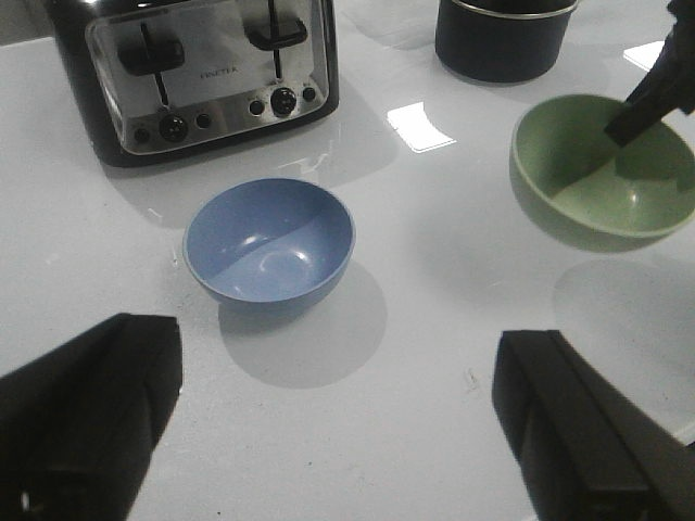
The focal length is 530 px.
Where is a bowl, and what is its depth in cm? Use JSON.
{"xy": [268, 244], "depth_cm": 47.8}
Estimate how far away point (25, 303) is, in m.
0.446
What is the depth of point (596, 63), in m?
0.707
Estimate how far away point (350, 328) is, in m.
0.429
